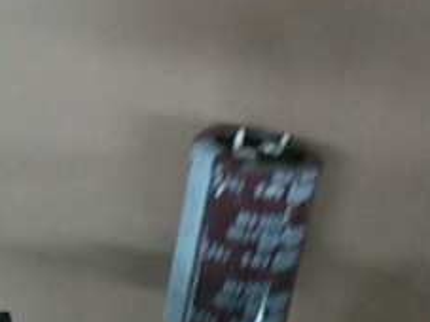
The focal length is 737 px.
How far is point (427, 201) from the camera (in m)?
0.189
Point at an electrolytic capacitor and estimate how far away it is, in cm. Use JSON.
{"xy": [245, 239], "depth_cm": 16.0}
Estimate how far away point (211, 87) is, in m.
0.181
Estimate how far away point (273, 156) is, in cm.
16.6
